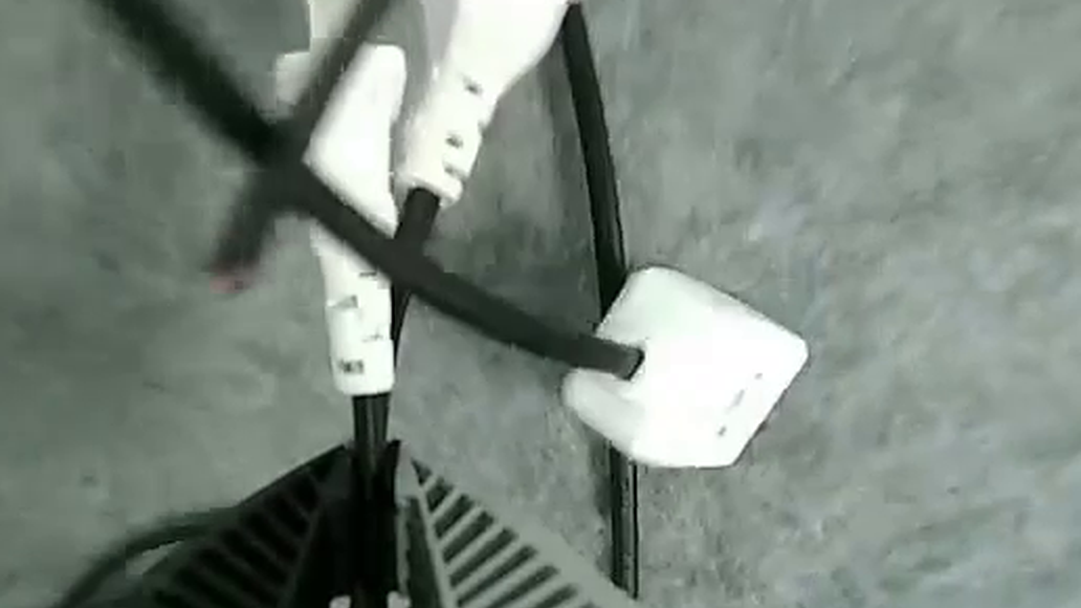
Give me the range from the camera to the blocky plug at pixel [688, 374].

16.4 centimetres

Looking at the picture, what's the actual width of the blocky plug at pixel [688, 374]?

3.3 centimetres

